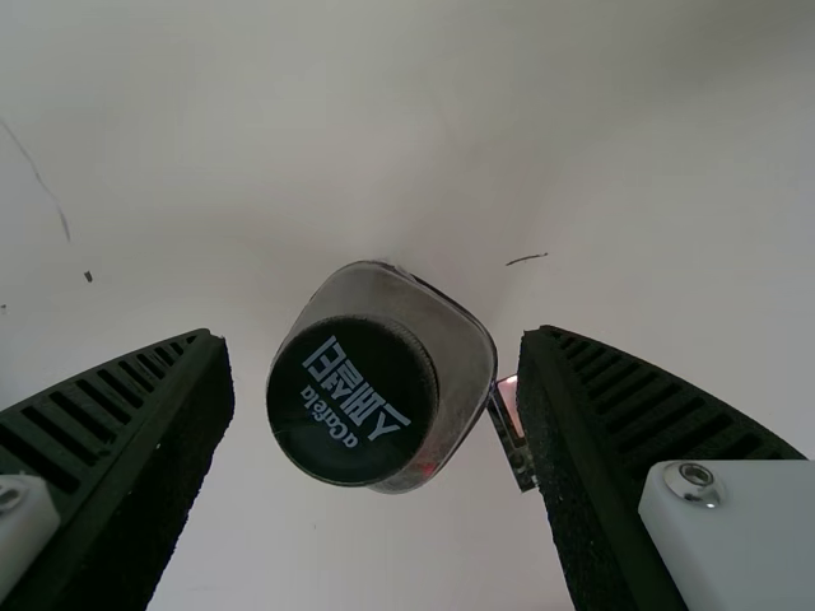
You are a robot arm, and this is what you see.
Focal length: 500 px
### How wide is the round black cap at pixel column 352, row 393, so I know how far to open the claw? Reply in plain English.
0.038 metres or so.

